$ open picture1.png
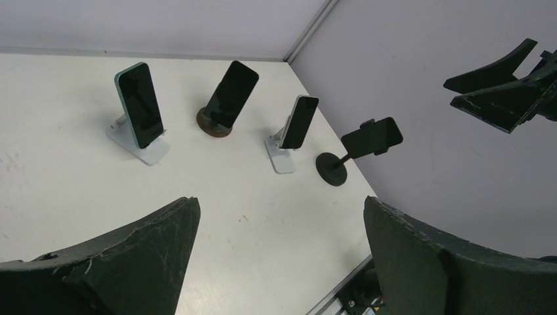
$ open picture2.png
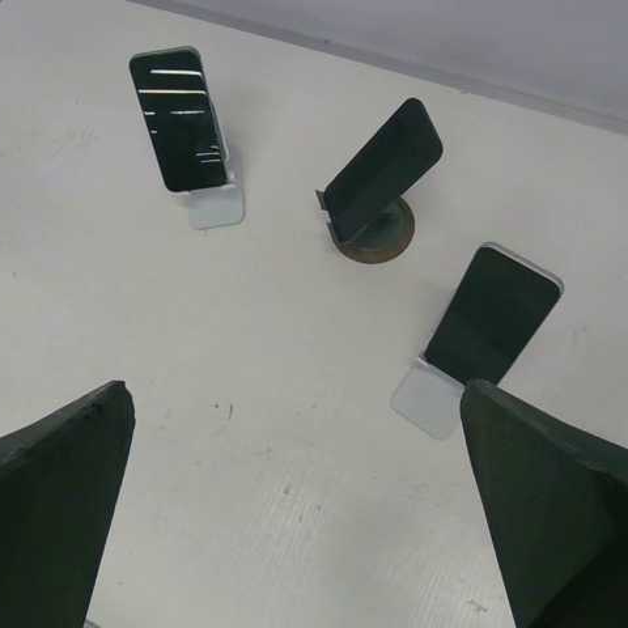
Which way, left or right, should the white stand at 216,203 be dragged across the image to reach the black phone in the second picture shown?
Right.
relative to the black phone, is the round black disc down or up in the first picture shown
Down.
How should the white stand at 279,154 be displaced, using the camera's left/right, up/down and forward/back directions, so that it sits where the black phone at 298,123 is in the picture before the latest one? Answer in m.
0.048 meters to the right, 0.077 meters up, 0.061 meters back.
